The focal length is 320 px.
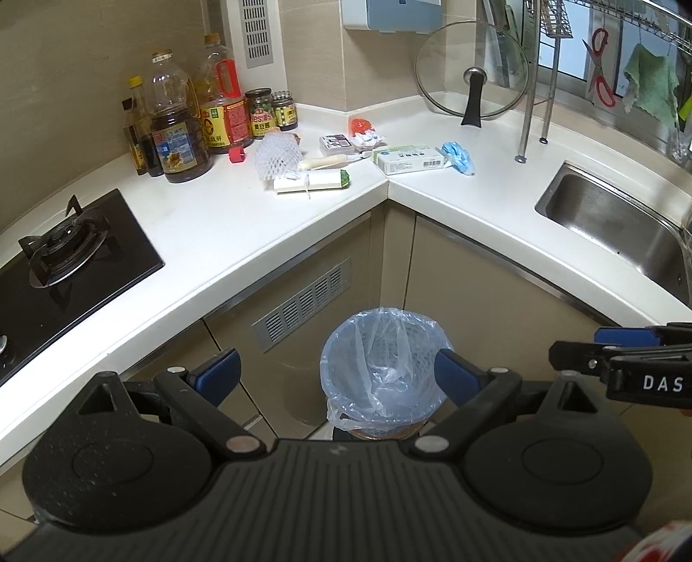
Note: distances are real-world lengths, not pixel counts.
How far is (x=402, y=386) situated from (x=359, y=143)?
1.757 ft

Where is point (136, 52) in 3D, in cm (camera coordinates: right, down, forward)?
(-50.2, -55.5, 53.9)

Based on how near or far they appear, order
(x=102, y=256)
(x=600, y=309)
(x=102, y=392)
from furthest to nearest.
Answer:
(x=102, y=256)
(x=600, y=309)
(x=102, y=392)

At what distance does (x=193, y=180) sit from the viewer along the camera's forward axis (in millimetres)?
600

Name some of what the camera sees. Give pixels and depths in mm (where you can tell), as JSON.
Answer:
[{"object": "steel sink", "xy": [623, 225]}, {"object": "white foam net", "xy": [277, 156]}, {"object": "rack post", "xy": [530, 87], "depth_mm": 490}, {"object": "white carton", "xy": [409, 159], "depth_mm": 545}, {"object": "pale blue bag", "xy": [383, 372], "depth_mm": 705}, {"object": "red-and-white scrap", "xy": [363, 132], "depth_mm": 656}]

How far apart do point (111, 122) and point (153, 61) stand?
26.6 cm

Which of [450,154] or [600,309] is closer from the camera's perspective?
[600,309]

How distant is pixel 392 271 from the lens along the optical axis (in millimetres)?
697

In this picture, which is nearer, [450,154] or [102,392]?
[102,392]

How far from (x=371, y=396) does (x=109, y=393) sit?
68.7 centimetres

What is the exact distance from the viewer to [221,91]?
1.959 feet

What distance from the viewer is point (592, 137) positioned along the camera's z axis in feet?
2.037

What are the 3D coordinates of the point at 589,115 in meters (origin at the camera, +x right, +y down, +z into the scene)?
(0.720, -0.453, 0.618)

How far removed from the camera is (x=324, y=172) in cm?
50.3

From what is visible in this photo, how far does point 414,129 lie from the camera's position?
0.744 m

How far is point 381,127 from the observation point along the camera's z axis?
753mm

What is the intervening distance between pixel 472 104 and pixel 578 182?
351 millimetres

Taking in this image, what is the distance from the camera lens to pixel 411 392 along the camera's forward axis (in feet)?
2.223
